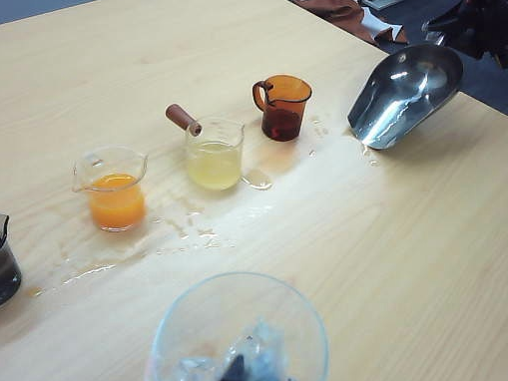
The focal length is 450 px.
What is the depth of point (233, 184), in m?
0.502
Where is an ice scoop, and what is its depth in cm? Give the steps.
Location: (406, 95)
Endpoints: (351, 130), (453, 51)
Apparent size = sqrt((453 - 351)**2 + (130 - 51)**2) = 129 px
Real size ~ 17.2 cm
Distance = focal length * real size / apparent size = 450 * 17.2 / 129 = 60.0 cm
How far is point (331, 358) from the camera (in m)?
0.379
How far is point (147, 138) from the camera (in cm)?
53.6
